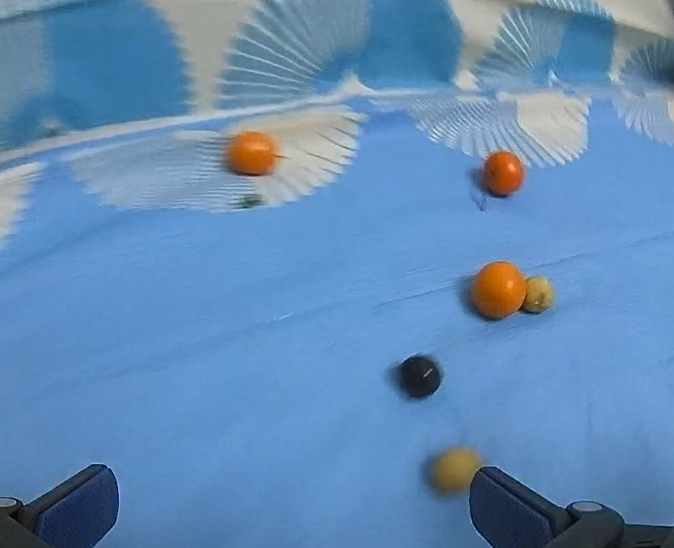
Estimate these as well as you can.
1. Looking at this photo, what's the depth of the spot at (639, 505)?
Its depth is about 280 millimeters.
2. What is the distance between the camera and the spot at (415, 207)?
Estimated at 439 millimeters.
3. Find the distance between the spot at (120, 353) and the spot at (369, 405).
About 158 millimeters.
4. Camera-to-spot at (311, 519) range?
Its depth is about 263 millimeters.
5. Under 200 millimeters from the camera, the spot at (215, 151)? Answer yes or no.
no
